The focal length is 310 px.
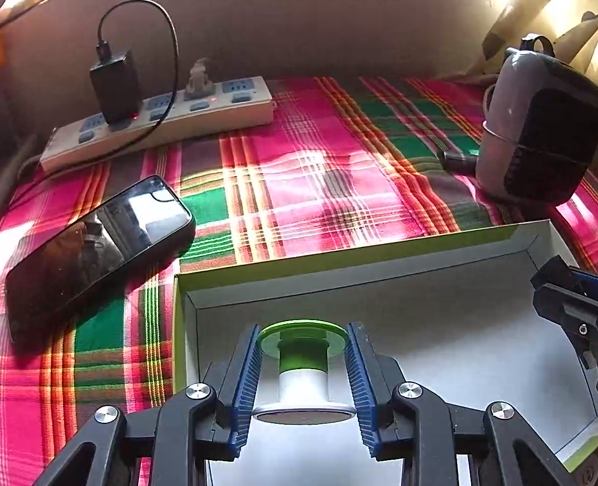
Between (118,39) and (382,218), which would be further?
(118,39)

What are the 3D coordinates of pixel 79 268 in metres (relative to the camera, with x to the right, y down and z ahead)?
(-0.146, 0.016, 0.169)

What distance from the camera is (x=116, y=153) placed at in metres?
0.262

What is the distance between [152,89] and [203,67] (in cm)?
14.7

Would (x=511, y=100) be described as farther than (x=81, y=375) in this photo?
Yes

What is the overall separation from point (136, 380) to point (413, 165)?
0.862ft

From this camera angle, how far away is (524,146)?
177mm

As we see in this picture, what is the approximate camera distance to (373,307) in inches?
6.55

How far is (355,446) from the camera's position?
0.396ft

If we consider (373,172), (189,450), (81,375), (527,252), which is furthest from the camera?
(373,172)

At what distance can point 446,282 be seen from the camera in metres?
0.176

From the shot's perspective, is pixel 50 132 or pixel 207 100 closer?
pixel 207 100

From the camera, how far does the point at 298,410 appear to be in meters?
0.079

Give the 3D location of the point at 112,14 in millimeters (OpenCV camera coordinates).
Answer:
(-248, -305, 274)

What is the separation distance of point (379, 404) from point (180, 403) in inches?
2.01

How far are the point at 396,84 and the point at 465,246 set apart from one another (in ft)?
1.009

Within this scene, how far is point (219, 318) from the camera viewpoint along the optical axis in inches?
6.33

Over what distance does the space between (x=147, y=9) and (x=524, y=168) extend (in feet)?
1.509

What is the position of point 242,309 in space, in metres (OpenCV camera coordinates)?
(-0.030, 0.036, 0.164)

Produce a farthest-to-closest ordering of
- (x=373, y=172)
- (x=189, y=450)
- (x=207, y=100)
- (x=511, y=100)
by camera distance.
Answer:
(x=207, y=100) → (x=373, y=172) → (x=511, y=100) → (x=189, y=450)

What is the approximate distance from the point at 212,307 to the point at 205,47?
36.5cm

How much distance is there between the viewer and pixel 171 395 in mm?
135

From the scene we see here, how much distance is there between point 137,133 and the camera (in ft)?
0.839
